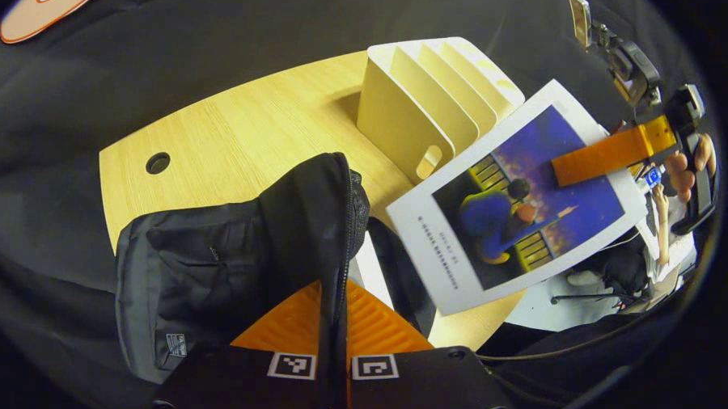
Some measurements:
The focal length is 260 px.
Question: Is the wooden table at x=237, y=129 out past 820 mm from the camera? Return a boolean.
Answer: False

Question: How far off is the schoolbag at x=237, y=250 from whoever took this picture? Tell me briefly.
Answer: I'd say 296 mm.

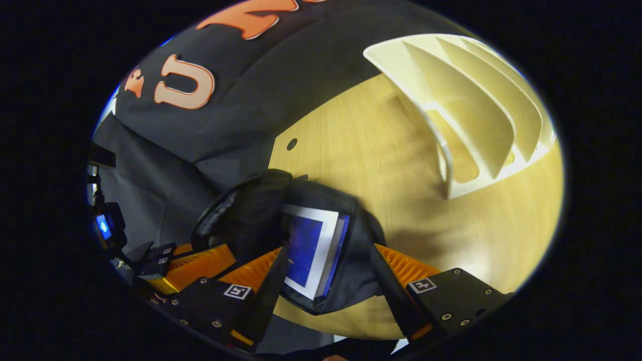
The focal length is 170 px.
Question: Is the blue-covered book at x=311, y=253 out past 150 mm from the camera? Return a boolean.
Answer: True

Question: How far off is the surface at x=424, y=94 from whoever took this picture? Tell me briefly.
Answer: I'd say 223 mm.

